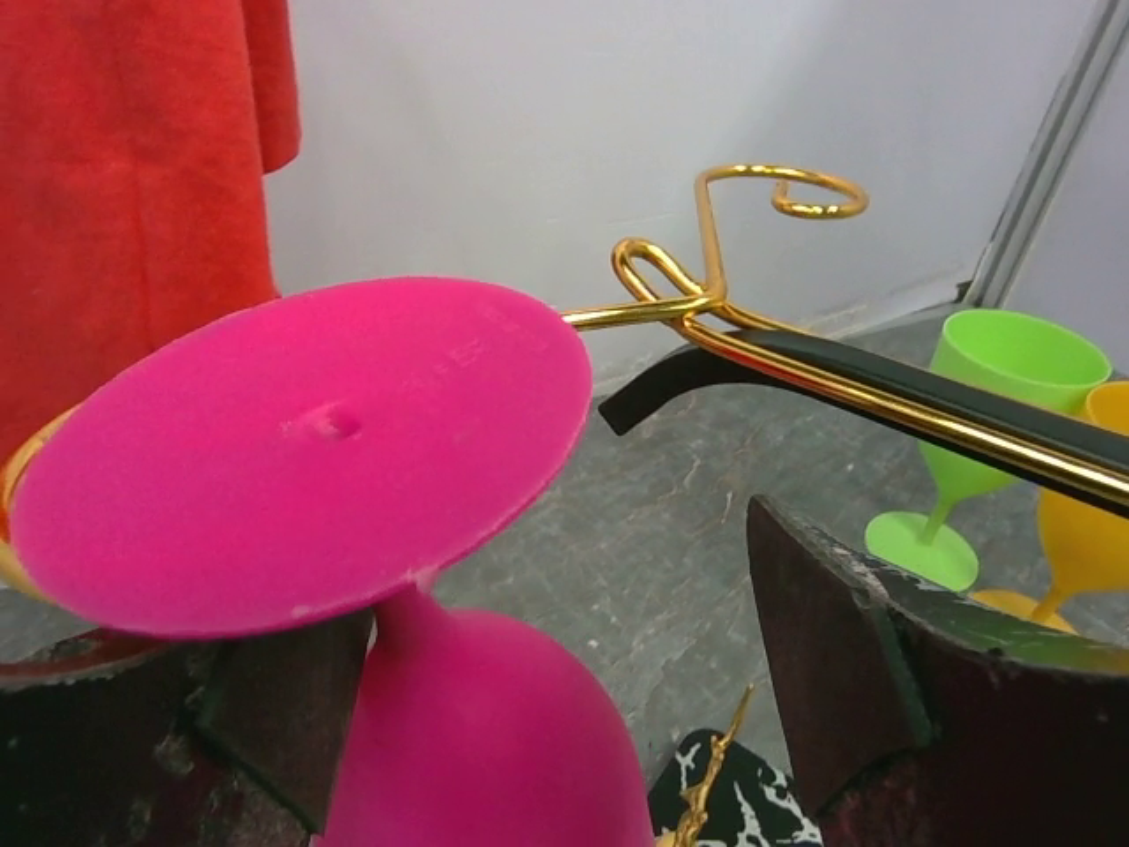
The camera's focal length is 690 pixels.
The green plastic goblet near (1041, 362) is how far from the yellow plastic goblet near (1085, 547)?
4.7 inches
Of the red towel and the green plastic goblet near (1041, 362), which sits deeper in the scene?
the green plastic goblet
